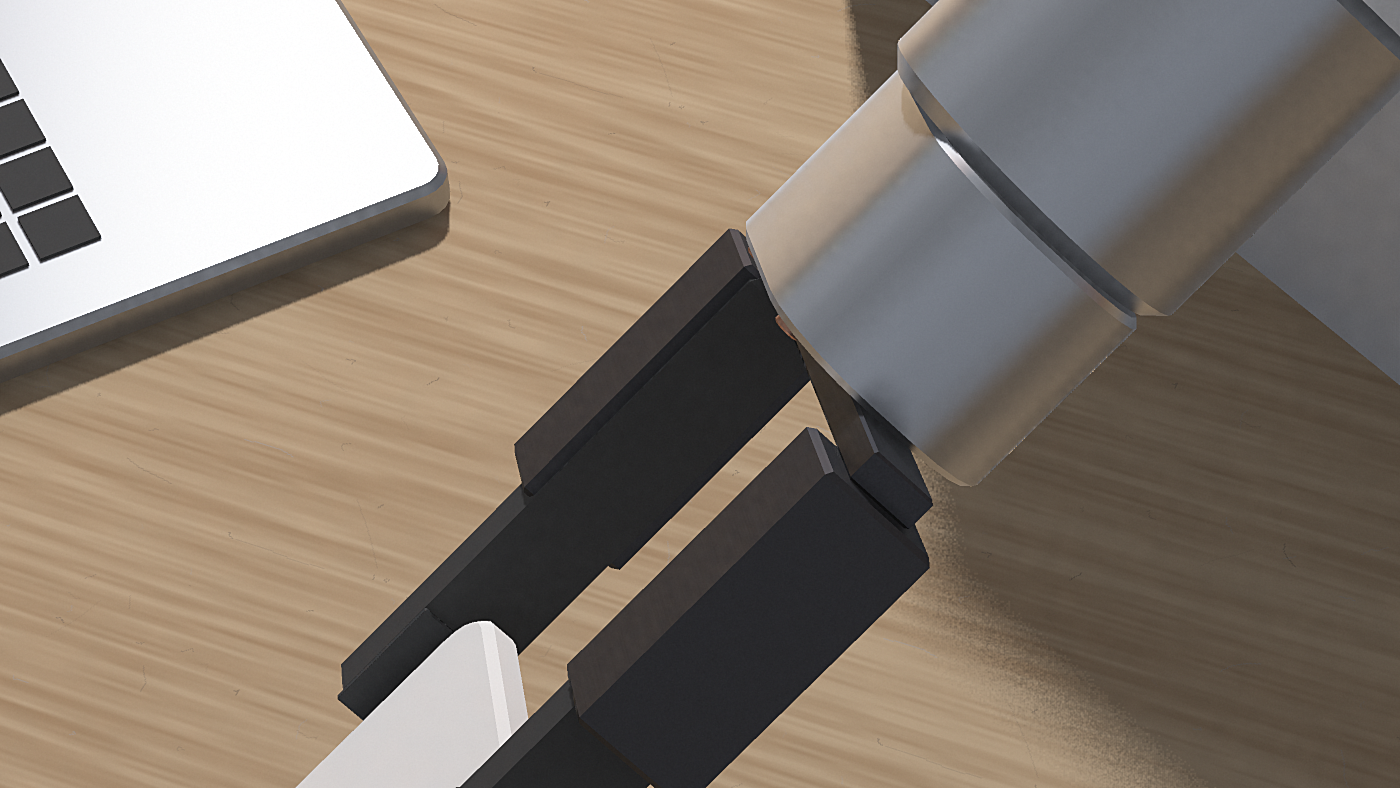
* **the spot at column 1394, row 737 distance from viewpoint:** 117 cm
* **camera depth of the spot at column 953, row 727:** 118 cm
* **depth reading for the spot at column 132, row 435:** 126 cm
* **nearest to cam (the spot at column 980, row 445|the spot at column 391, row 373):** The spot at column 980, row 445
